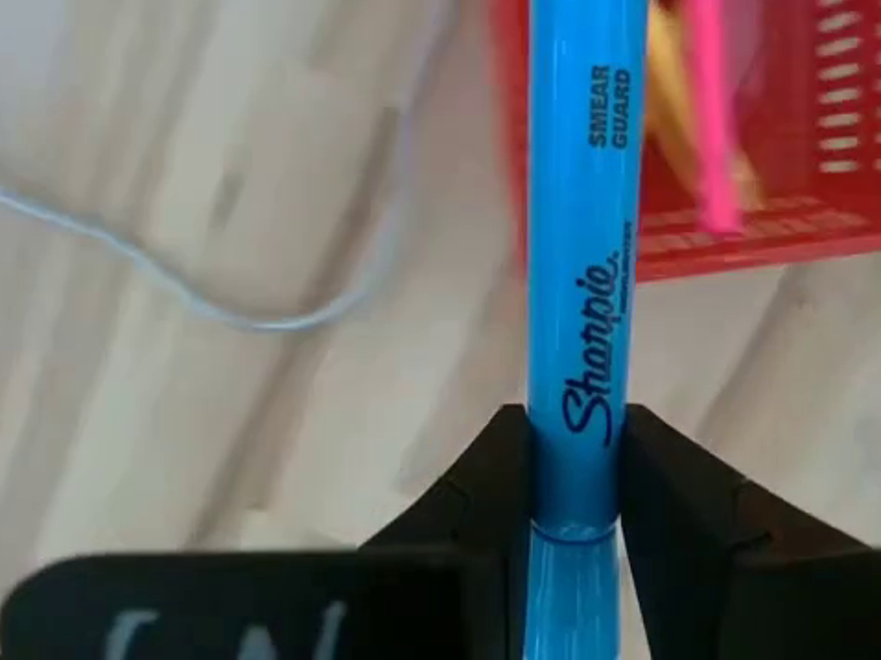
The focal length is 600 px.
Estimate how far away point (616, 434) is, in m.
0.095
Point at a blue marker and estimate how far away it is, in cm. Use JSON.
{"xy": [585, 26], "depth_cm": 8.4}
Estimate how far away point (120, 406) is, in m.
0.212
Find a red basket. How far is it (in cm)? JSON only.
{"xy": [859, 69], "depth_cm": 17.1}
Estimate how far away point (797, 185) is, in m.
0.196
